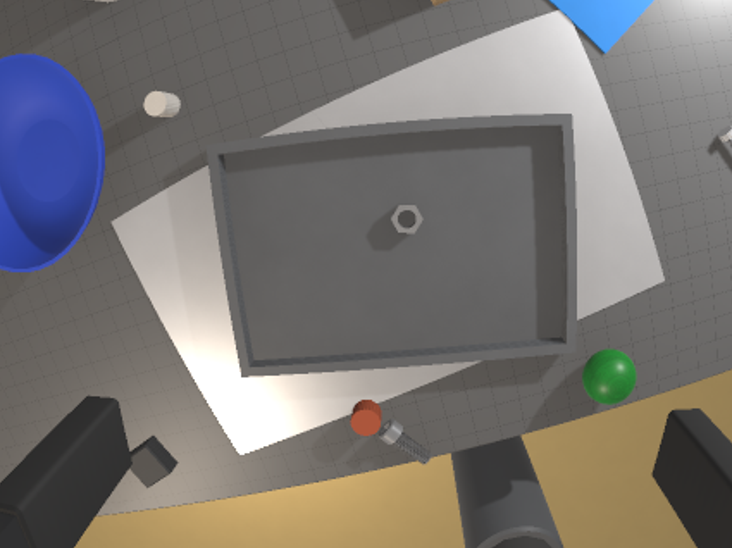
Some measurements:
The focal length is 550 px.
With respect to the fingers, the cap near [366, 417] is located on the left.
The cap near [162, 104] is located 13.3 inches from the end effector's fingertips.
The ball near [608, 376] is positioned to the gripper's right.
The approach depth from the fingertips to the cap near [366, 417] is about 11.3 inches.
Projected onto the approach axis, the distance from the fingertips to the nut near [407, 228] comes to 11.6 inches.
